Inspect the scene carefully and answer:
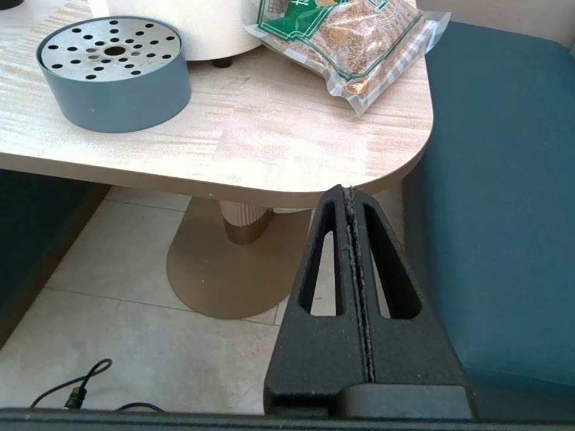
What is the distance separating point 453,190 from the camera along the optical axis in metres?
0.730

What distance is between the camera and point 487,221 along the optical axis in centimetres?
67.8

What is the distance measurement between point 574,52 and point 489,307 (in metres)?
1.048

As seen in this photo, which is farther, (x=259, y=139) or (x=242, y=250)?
(x=242, y=250)

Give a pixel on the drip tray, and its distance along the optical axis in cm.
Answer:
[115, 72], 32.3 cm

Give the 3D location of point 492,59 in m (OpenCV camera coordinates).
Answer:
(0.586, -0.446, 1.063)

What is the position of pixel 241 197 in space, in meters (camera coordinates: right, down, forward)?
(-0.038, -0.014, 0.320)

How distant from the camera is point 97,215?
1.172 meters

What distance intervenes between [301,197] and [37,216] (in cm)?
85.2

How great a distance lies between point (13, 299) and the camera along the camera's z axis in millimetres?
896

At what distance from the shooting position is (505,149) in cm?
80.9

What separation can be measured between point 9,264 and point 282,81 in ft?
2.617

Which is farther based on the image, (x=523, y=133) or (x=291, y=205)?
(x=523, y=133)

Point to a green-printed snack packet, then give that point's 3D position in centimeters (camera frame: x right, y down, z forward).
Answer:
[344,35], at (5.4, -17.0, 36.2)

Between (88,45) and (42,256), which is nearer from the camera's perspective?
(88,45)

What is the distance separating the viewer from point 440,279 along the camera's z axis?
62.2 cm

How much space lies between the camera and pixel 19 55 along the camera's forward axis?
420 mm

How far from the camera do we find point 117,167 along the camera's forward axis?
1.013ft

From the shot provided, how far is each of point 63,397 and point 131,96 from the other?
2.609 ft
